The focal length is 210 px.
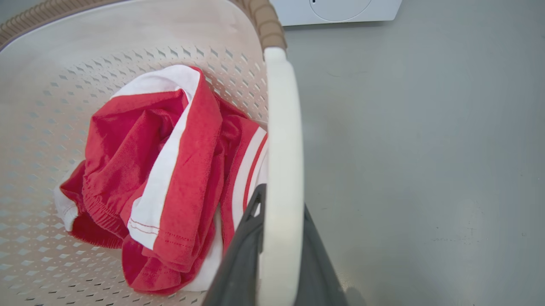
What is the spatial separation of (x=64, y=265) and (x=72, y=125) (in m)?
0.149

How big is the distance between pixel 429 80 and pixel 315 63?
223 mm

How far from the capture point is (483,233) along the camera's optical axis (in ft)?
1.026

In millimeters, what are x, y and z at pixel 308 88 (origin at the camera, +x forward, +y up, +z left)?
(434, 134, -76)

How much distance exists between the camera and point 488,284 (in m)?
0.294

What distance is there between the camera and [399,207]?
13.64 inches

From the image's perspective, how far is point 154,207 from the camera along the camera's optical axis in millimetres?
158

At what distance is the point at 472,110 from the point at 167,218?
507 mm

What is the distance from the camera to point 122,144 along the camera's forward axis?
0.178m

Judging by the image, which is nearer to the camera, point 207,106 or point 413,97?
point 207,106

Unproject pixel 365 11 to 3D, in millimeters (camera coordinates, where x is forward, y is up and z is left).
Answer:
(411, 288, -191)

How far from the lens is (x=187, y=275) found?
0.175 metres

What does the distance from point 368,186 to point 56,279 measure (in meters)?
0.425

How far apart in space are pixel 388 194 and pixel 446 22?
1.254 feet

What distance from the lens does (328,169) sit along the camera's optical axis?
0.383 meters

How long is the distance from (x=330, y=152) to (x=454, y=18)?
388 millimetres

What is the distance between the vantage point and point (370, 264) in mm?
333

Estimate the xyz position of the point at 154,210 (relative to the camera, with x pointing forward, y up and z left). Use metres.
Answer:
(0.157, -0.045, 0.091)

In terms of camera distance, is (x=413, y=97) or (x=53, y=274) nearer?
(x=53, y=274)

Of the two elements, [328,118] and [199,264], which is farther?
[328,118]

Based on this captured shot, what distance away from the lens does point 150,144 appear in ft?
0.634
